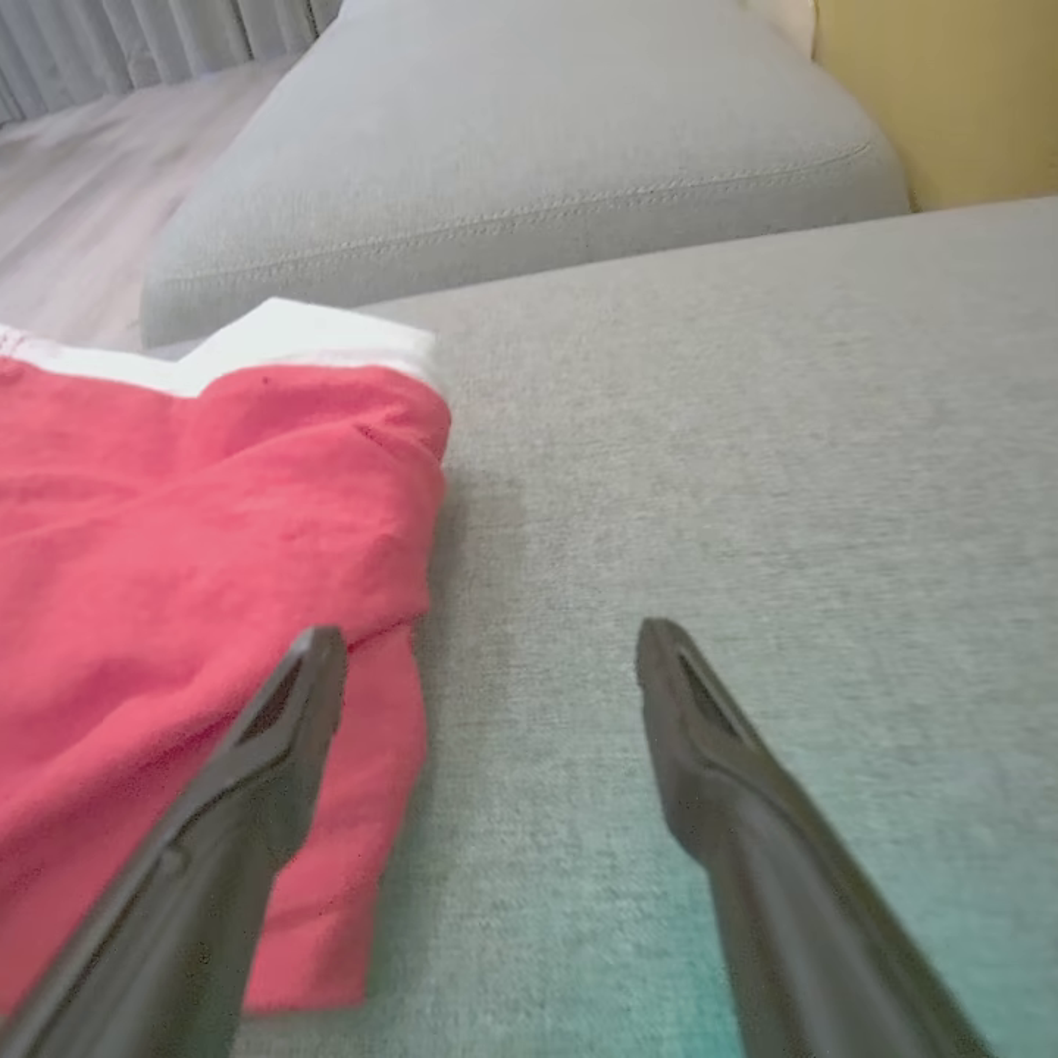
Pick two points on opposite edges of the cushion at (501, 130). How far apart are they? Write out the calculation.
True size ≈ 48.6 cm
Endpoints: (199, 184), (823, 73)
Size in pixels = √((823 − 199)² + (184 − 73)²) = 634 px
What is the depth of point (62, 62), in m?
3.04
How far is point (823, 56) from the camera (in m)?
0.61
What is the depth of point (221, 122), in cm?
230.9
